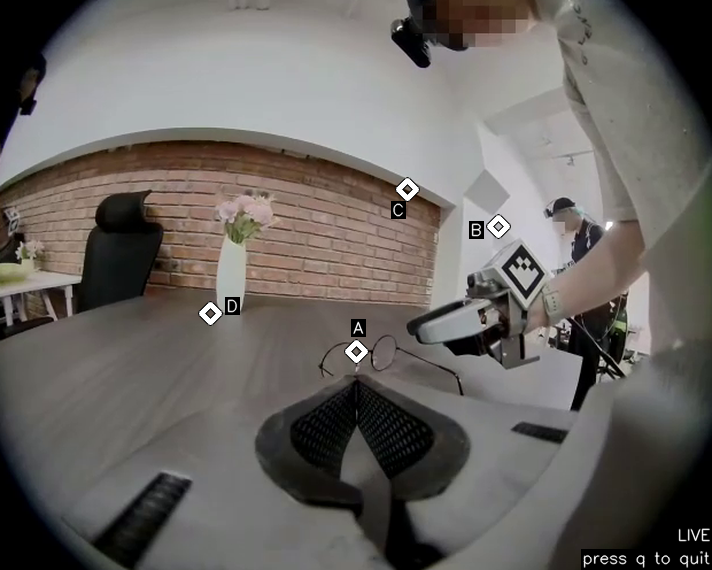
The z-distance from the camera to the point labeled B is 122 centimeters.
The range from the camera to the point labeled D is 37 centimeters.
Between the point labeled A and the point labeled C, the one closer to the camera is the point labeled A.
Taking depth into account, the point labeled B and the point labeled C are 100 centimeters apart.
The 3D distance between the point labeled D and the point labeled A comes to 39 centimeters.
